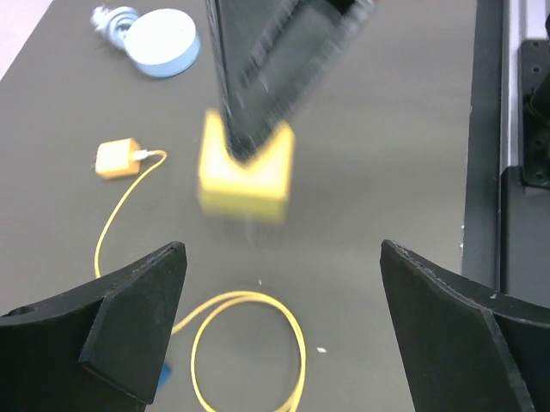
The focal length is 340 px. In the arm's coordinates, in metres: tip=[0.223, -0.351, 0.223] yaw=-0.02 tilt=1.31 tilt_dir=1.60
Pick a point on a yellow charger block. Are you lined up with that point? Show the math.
Yellow charger block: at (115, 162)
Spot straight below the gripper: (320, 311)
Gap right in the picture ≈ -0.240 m
Gap up in the picture ≈ 0.174 m
Picture right, in the arm's axes = (cos(yaw), sin(yaw)) = (cos(-0.02), sin(-0.02)) = (1.000, -0.020)
Picture up, in the arm's axes = (-sin(yaw), cos(yaw)) = (0.020, 1.000)
Move = gap right × picture right + gap up × picture up = -0.240 × (1.000, -0.020) + 0.174 × (0.020, 1.000) = (-0.237, 0.179) m
Goal = tip + move = (0.223, -0.351) + (-0.237, 0.179) = (-0.014, -0.172) m
Length of the move = √((-0.237)² + 0.179²) = 0.297 m
Lined up (within 0.02 m)? 0.297 ≥ 0.02, so no
